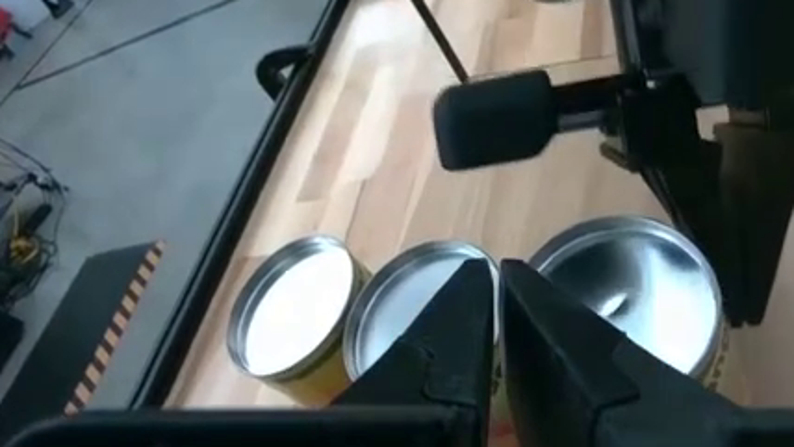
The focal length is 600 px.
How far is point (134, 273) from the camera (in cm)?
219.7
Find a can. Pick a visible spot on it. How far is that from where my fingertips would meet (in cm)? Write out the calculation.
Where the fingertips would meet: at (495, 285), depth ≈ 11.0 cm
Can: at (292, 306), depth ≈ 26.8 cm
Ahead = object depth - fingertip depth = 26.8 - 11.0 = 15.8 cm
Right of the fingertips ≈ -7.6 cm
Down from the fingertips ≈ 3.8 cm
Total distance = √(ahead² + right² + down²) = √(15.8² + (-7.6)² + 3.8²) = 17.9 cm
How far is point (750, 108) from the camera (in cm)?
13.9
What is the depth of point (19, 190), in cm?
299.0
